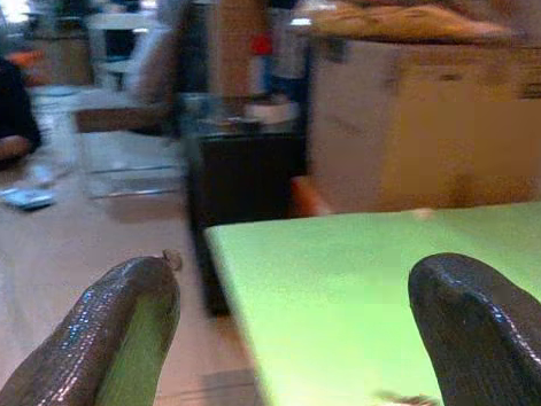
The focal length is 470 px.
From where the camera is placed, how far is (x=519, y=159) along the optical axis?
0.883m

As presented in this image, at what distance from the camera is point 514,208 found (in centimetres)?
83.6

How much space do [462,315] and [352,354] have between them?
39.0 cm

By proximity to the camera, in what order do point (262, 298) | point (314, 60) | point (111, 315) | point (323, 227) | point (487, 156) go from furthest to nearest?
1. point (314, 60)
2. point (487, 156)
3. point (323, 227)
4. point (262, 298)
5. point (111, 315)

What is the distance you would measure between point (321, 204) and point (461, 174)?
30.5 cm

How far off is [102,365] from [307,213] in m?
1.058

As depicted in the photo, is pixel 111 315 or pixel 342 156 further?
pixel 342 156

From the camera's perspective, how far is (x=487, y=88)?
2.684ft

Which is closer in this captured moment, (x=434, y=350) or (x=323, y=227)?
(x=434, y=350)

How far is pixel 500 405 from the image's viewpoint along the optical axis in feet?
0.224

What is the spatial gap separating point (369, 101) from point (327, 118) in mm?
174

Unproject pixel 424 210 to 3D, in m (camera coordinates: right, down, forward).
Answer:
(0.265, 0.014, 0.808)

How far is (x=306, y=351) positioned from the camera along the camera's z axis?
1.469 feet

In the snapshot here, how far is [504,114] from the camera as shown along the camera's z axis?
84.2cm

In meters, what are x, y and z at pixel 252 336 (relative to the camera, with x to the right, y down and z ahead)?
(-0.019, 0.138, 0.469)

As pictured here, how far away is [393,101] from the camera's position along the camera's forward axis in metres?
0.780

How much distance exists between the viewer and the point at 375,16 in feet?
2.824

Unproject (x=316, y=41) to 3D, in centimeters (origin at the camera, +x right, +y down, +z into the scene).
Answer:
(10.0, -35.0, 103.5)

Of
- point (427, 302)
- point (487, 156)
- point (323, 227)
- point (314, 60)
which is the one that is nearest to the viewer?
point (427, 302)

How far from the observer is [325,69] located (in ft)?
3.275

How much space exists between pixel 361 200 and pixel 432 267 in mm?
805

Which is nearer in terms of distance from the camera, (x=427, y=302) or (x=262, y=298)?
(x=427, y=302)

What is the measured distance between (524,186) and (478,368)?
3.122 ft
